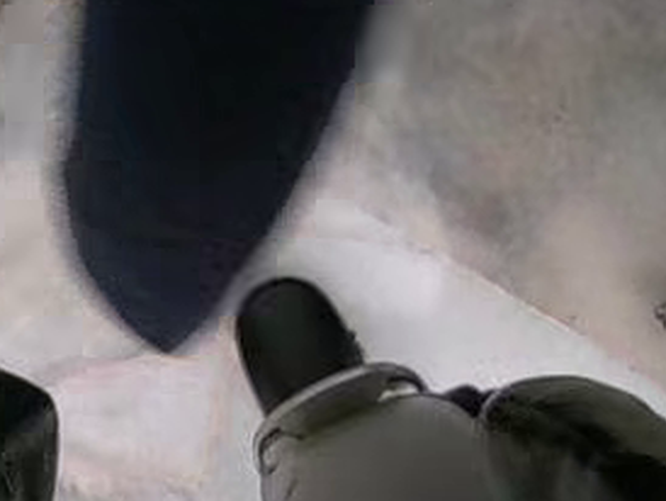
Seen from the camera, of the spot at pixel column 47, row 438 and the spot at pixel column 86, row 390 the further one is the spot at pixel column 86, row 390.
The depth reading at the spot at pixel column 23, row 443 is 81 mm.
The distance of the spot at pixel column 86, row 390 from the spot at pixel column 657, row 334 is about 360 mm.
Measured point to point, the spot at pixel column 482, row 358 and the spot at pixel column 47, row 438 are 560 mm apart.
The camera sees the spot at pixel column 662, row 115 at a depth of 642 mm.
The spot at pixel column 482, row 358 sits 636 mm from the camera.
